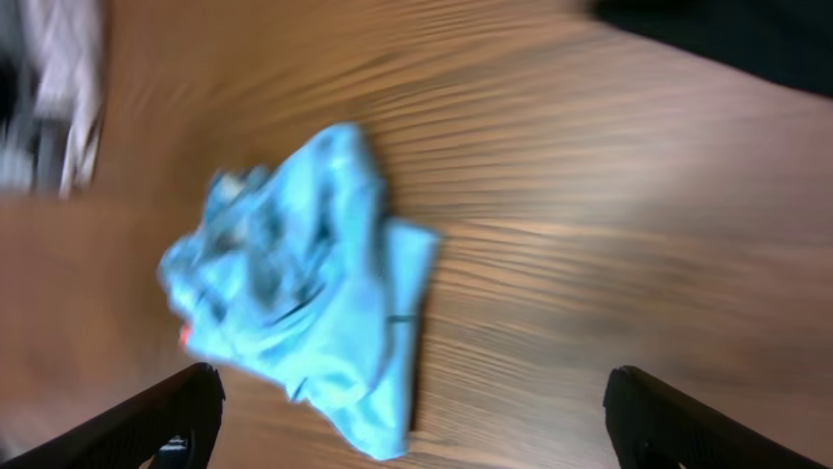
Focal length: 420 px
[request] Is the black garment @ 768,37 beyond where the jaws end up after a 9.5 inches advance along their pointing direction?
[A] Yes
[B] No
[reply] B
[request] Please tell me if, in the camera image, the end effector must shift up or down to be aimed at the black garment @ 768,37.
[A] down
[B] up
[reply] B
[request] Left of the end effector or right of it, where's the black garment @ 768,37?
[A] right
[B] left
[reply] A
